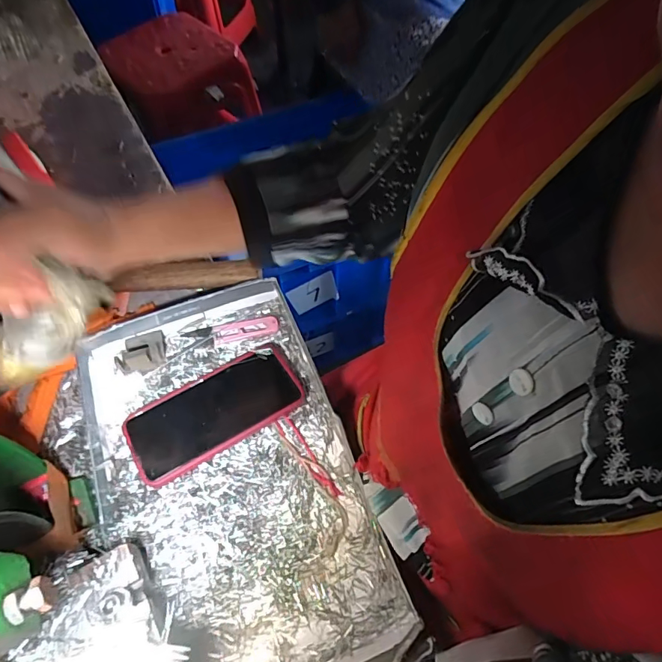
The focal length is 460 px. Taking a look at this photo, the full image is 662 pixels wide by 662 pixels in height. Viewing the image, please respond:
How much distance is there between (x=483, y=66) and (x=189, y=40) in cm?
110.6

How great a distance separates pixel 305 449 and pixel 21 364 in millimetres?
240

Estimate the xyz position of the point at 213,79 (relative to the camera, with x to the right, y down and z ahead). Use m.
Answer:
(-0.279, -0.595, 1.087)

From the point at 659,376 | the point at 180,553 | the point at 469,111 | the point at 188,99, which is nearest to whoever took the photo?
the point at 659,376

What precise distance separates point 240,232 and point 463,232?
7.00 inches

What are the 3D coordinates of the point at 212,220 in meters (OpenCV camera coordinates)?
(-0.086, -0.080, 0.335)

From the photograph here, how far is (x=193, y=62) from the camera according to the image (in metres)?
1.062

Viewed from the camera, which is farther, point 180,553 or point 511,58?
point 180,553

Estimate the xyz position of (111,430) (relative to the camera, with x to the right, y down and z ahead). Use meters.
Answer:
(-0.212, 0.096, 0.444)

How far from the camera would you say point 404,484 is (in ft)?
1.137

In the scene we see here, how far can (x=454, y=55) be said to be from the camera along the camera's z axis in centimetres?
25.8

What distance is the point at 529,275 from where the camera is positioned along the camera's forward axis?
0.633ft

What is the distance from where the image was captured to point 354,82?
928 mm

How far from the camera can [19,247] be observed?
9.79 inches

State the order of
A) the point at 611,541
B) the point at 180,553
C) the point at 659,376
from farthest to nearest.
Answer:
1. the point at 180,553
2. the point at 611,541
3. the point at 659,376

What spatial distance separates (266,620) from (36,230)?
325mm

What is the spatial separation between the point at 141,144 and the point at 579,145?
60.5 cm

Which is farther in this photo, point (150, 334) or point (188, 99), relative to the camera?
point (188, 99)

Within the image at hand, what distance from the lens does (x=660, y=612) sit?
0.178 metres

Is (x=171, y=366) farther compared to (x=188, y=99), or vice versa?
(x=188, y=99)

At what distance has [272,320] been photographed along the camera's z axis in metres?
0.498

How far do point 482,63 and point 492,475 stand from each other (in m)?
0.219

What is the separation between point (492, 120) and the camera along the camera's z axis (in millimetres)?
237
